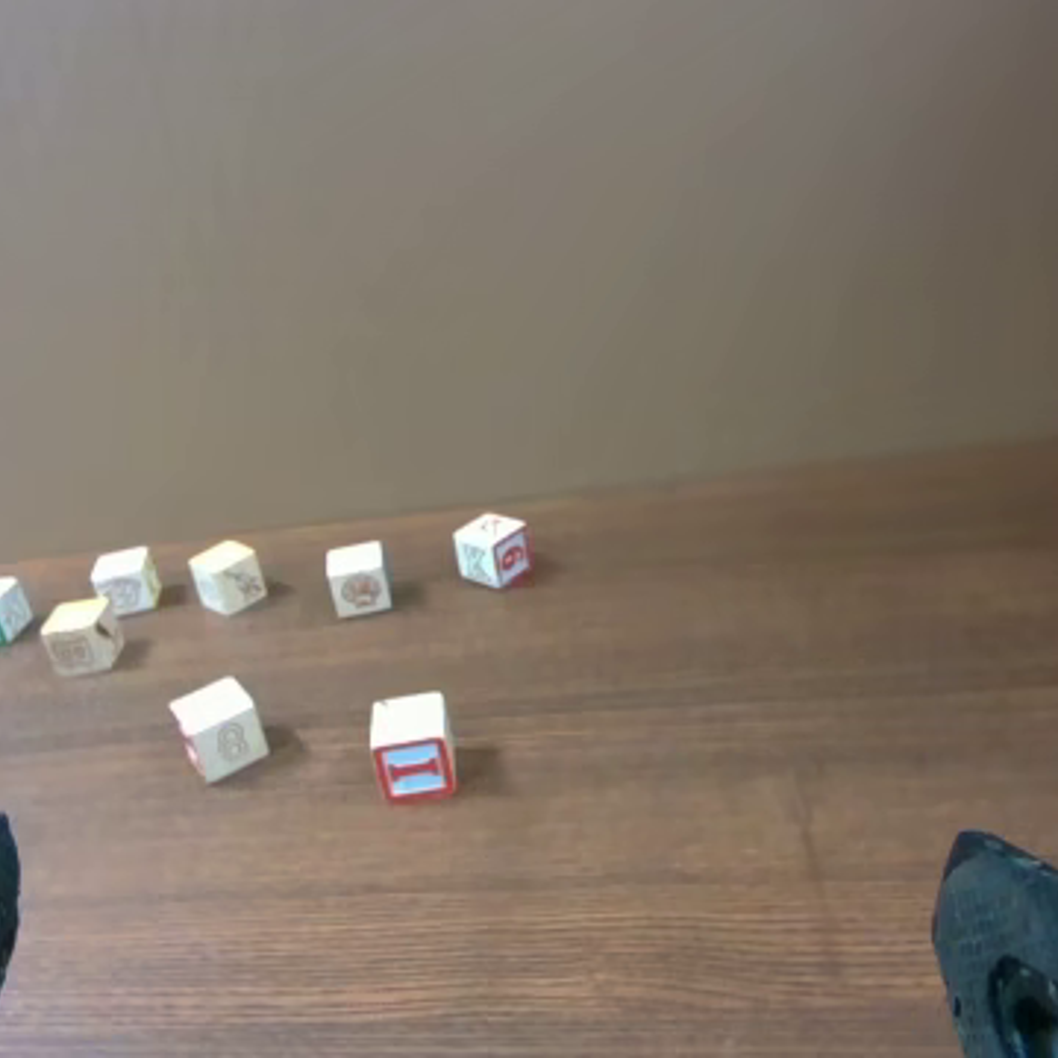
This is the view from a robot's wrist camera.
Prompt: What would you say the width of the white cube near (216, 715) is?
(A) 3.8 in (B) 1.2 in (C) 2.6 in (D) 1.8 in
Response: B

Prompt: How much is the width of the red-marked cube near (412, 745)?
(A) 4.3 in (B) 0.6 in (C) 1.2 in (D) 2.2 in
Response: C

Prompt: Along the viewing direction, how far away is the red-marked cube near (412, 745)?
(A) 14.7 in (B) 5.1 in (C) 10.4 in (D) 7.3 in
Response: A

